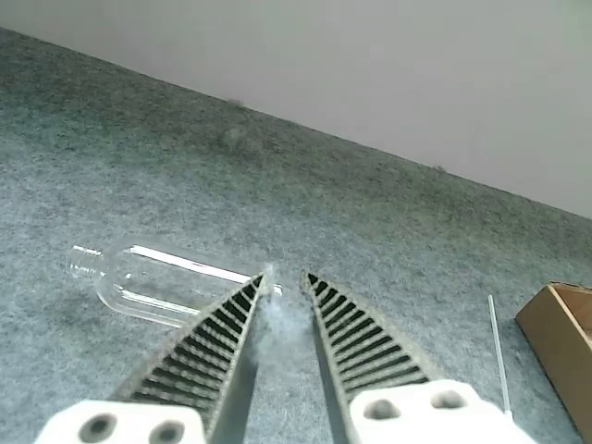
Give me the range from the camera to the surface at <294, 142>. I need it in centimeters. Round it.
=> 43 centimeters.
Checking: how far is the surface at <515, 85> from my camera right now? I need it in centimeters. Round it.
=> Roughly 43 centimeters from the viewpoint.
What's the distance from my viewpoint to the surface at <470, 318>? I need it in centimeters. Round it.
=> The depth is 32 centimeters.
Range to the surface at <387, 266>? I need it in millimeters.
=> About 330 millimeters from the camera.
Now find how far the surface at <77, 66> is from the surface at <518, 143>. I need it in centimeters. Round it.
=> Just about 47 centimeters.
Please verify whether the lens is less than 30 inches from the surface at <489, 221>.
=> yes
